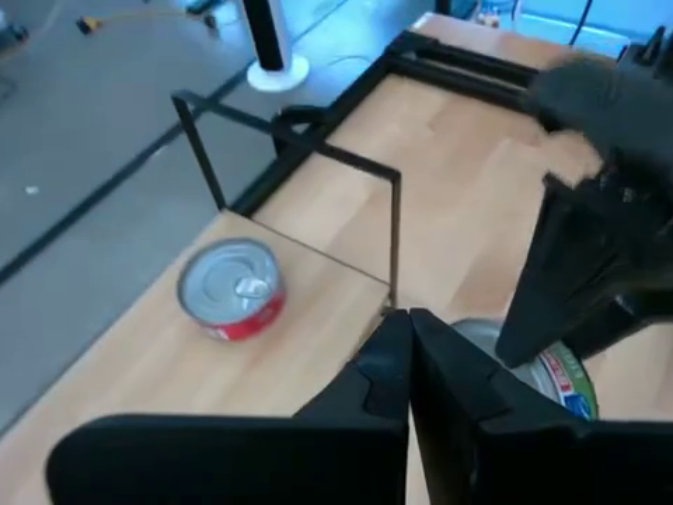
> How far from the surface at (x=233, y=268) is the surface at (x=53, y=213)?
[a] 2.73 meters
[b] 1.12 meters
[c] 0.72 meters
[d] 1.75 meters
[d]
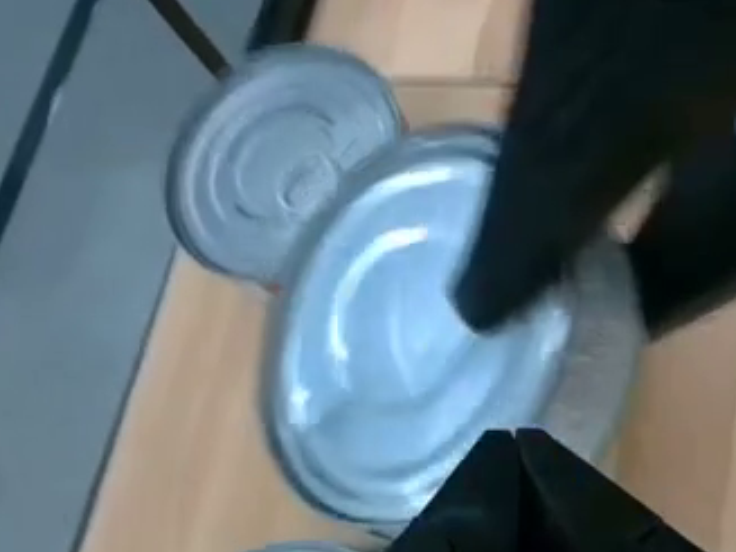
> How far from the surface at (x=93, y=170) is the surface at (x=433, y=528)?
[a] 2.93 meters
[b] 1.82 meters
[b]
